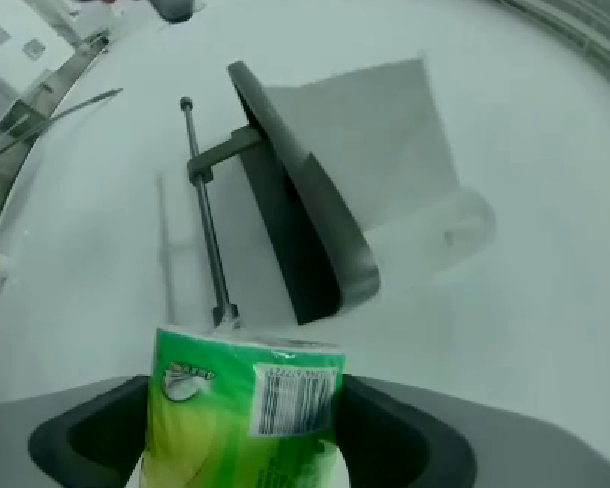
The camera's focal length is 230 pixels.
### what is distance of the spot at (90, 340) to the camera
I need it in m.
0.195

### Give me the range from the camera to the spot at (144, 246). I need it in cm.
24.9

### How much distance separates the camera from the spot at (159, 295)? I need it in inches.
8.5

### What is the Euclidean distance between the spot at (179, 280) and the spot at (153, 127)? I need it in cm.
36.5

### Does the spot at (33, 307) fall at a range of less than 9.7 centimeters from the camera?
no

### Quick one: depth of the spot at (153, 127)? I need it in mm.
376

